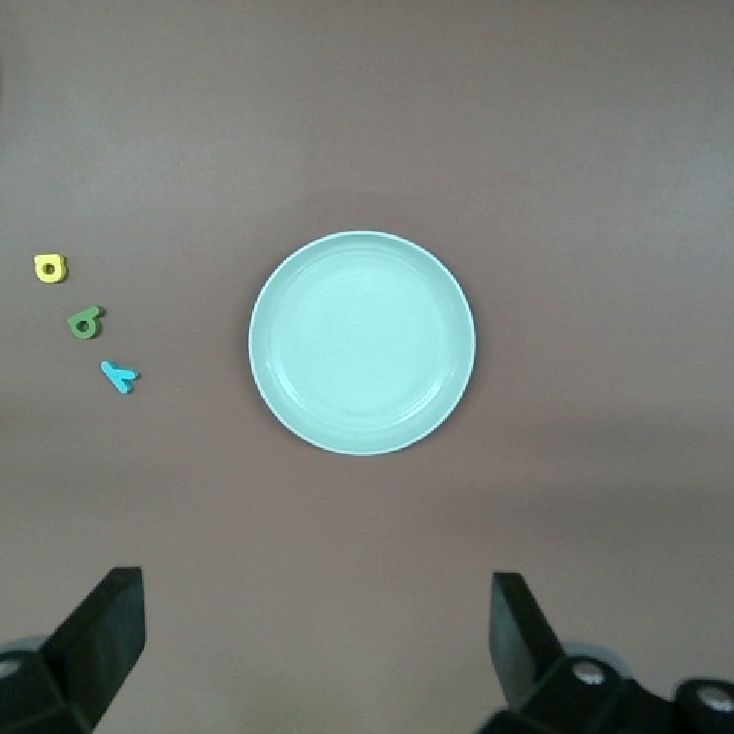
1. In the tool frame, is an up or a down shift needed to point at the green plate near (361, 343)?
Up.
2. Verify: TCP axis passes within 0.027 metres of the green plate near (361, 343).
No.
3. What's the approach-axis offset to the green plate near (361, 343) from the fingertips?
Approximately 0.382 metres.
